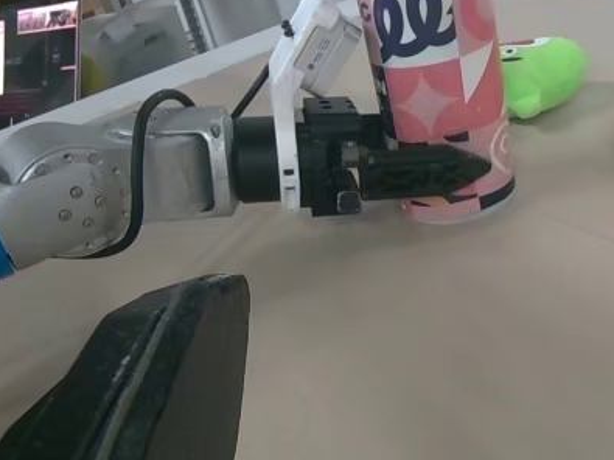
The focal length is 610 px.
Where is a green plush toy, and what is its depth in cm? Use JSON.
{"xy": [546, 72], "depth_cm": 41.9}
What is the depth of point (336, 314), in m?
0.300
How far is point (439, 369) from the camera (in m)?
0.255
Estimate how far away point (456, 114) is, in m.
0.307
